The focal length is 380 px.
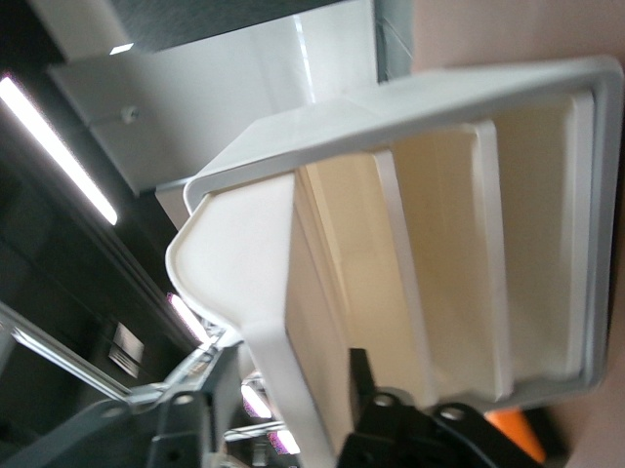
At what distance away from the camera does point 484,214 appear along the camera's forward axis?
27.1 centimetres

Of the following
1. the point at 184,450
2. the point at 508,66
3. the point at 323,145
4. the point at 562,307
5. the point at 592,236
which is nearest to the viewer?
the point at 184,450

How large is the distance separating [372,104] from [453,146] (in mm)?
110

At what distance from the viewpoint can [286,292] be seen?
0.457 ft

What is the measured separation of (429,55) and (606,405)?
0.497m

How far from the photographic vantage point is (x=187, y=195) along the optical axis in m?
0.253

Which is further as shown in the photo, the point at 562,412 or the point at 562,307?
the point at 562,412

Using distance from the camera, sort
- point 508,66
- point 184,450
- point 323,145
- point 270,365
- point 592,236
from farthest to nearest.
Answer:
point 508,66
point 592,236
point 323,145
point 270,365
point 184,450

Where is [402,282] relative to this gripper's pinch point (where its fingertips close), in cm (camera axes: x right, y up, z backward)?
(7.8, 2.8, -13.0)

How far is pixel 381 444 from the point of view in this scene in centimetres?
8.9

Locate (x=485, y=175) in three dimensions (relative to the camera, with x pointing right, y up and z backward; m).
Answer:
(0.117, 0.043, -0.258)

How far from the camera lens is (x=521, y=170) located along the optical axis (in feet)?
0.884

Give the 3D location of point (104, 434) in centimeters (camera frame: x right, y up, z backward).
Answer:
(-5.6, -5.2, -9.9)

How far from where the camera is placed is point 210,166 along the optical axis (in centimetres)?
27.3

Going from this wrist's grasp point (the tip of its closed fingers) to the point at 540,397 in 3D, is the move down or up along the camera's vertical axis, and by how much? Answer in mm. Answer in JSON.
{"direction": "down", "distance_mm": 83}

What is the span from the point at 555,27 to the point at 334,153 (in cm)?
20.8

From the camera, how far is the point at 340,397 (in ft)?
0.621

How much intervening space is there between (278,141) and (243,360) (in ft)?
0.626

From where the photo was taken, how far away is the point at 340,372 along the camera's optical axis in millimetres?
213

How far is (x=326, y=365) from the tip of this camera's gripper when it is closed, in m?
0.022

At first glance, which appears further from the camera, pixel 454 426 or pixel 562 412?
pixel 562 412

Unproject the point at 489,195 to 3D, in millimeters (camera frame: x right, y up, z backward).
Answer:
(122, 30, -264)

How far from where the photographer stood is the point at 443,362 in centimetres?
36.0

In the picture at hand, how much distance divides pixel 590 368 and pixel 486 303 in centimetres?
11.3

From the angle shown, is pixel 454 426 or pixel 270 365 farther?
pixel 270 365

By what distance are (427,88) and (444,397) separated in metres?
0.299

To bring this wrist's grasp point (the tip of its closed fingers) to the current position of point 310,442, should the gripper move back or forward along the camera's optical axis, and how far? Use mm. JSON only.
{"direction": "back", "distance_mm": 19}
